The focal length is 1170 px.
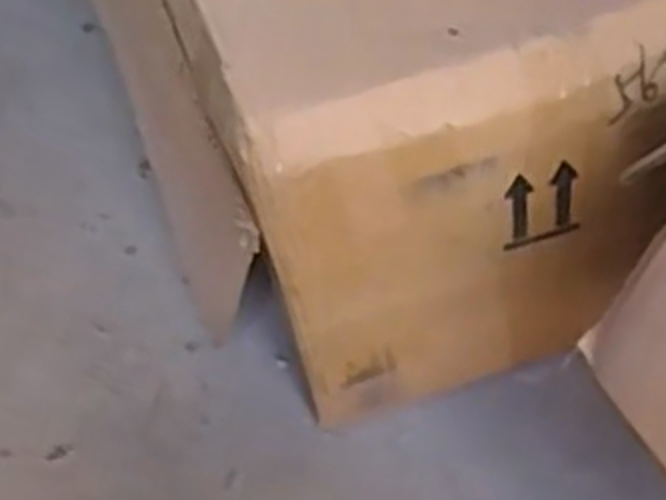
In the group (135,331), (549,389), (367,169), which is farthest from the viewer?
(135,331)

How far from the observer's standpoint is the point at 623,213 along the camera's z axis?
2.685ft

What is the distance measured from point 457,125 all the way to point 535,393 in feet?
0.958

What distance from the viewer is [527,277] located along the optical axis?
846mm

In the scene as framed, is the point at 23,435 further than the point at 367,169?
Yes

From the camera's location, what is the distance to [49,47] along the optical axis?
1.264 meters

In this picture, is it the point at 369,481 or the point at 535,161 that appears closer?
the point at 535,161

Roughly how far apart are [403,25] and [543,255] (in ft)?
0.665

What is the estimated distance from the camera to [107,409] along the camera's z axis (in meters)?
0.949

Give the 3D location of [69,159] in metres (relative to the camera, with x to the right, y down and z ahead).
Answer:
(-0.258, -0.089, 1.150)

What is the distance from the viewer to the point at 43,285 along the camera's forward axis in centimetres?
105.6

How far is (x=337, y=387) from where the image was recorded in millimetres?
864

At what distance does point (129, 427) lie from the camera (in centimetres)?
93.3

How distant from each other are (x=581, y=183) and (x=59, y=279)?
1.651 ft

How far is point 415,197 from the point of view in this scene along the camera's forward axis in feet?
2.410

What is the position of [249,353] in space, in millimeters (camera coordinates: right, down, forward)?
(-69, 85, 973)

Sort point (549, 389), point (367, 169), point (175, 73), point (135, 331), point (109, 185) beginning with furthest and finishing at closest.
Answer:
point (109, 185) > point (135, 331) > point (549, 389) > point (175, 73) > point (367, 169)

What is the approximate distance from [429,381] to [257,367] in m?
0.149

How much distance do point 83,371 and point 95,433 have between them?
0.068 metres

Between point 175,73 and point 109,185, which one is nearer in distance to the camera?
point 175,73

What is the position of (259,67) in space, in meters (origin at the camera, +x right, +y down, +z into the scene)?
(-0.045, -0.111, 0.707)

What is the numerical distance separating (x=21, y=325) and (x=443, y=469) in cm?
39.4

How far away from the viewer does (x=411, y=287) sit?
80.6 cm
